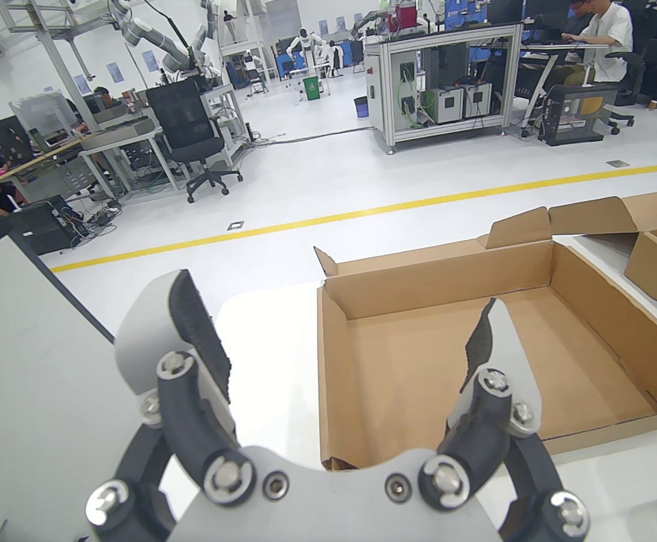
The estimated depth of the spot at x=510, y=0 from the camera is 260 cm.
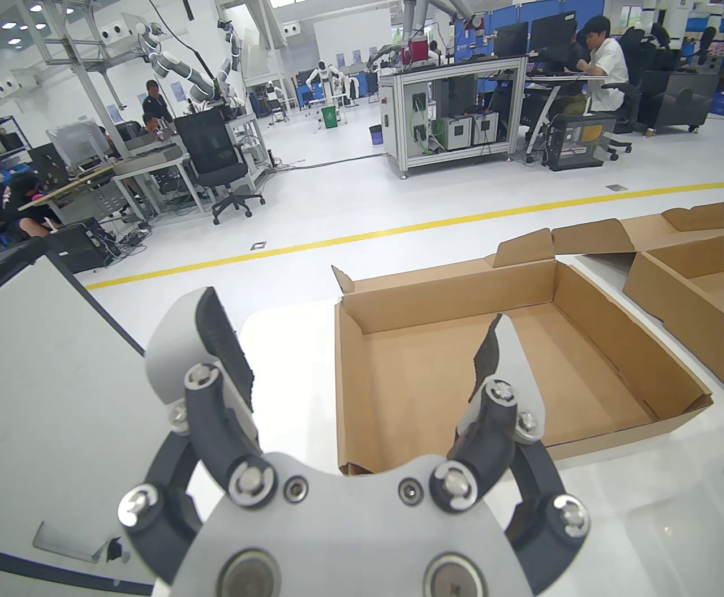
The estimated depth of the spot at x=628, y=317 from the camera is 27 cm.
